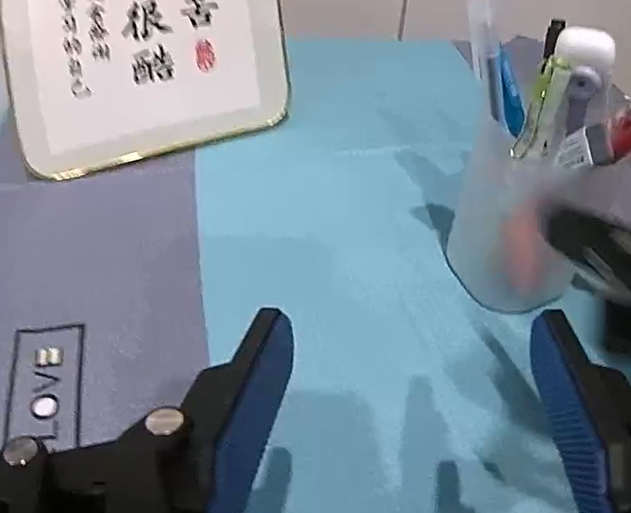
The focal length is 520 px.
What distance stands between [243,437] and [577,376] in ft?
0.202

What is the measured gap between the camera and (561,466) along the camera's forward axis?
7.57 inches

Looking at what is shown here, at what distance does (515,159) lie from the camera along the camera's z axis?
0.200 m

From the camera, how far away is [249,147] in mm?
342

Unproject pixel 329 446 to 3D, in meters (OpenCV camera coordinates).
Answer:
(0.003, 0.078, 0.204)

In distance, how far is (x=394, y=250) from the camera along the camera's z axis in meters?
0.283

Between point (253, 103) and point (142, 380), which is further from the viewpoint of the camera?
point (253, 103)

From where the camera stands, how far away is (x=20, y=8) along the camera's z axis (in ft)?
0.858

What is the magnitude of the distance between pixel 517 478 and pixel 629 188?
24.8 cm

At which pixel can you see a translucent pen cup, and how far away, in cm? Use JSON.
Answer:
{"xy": [504, 237], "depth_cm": 22.6}

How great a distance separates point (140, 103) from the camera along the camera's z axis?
0.315m

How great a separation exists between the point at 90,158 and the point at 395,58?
0.944 ft

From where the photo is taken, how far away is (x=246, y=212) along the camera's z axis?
0.299 meters

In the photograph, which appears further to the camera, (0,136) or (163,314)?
(0,136)

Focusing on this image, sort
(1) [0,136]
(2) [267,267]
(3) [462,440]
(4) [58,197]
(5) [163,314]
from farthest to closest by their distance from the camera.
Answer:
(1) [0,136], (4) [58,197], (2) [267,267], (5) [163,314], (3) [462,440]

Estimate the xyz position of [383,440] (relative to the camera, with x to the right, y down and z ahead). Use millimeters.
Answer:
(25, 77, 206)

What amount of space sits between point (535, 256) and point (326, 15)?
1.693 ft

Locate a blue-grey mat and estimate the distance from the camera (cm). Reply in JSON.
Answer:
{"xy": [329, 262], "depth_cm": 27.5}

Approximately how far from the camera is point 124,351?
0.758 feet
